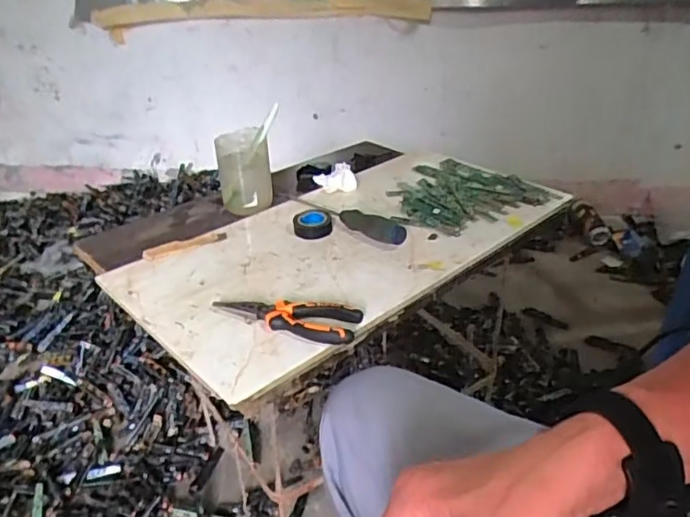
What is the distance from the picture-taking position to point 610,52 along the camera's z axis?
3.751 ft

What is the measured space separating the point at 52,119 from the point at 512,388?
1.442 meters

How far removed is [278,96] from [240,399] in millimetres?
1144

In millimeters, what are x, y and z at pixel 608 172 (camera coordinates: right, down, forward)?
(632, -206, 1387)

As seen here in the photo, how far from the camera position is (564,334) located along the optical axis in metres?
1.200

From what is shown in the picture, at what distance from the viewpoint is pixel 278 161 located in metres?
1.604

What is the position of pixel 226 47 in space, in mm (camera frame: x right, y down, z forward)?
(-290, -520, 1420)

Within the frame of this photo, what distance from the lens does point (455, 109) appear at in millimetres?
1365

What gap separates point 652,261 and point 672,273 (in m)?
0.048

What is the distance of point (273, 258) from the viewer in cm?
71.6

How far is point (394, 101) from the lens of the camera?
1.400m

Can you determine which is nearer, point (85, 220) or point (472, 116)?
point (472, 116)

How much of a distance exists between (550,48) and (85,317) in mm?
1128

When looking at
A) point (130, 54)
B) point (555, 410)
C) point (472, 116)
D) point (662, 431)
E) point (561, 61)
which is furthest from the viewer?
point (130, 54)

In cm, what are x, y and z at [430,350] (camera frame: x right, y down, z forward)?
(17.2, 18.5, 116.7)

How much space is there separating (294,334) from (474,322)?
69.4cm

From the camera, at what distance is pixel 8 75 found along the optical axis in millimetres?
1613

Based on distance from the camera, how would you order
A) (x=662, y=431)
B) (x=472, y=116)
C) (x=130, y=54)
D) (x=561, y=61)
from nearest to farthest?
1. (x=662, y=431)
2. (x=561, y=61)
3. (x=472, y=116)
4. (x=130, y=54)

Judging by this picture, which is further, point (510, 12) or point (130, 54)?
point (130, 54)

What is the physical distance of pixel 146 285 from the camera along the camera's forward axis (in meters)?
0.673

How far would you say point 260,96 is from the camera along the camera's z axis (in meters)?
1.528

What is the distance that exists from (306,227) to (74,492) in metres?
0.599
